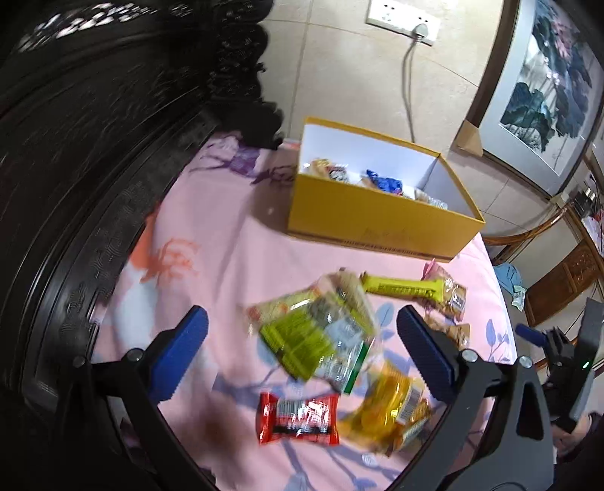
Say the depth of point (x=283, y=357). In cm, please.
24
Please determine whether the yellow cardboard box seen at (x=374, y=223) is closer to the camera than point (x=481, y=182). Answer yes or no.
Yes
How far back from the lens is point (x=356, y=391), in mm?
235
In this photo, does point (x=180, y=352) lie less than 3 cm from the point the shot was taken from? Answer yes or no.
No
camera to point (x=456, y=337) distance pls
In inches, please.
10
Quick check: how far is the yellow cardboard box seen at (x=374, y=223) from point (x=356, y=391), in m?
0.23
